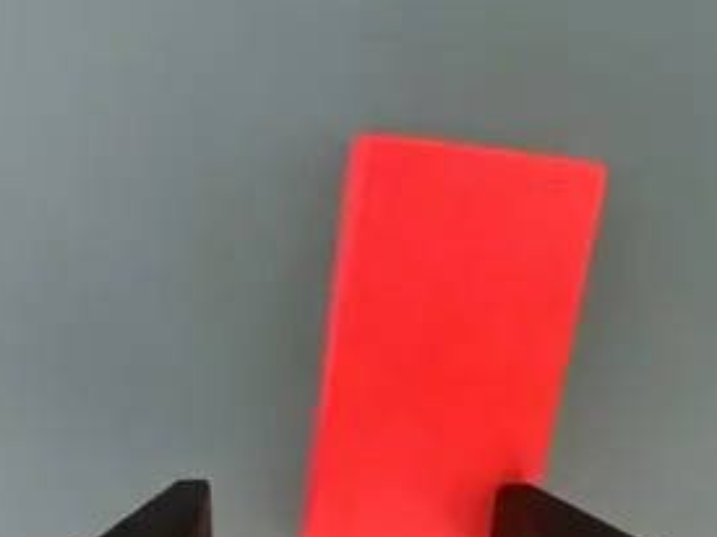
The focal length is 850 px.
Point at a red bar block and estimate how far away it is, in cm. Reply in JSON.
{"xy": [454, 376], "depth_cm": 11.2}
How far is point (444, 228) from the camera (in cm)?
10.7
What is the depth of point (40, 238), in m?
0.125
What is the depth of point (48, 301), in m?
0.127
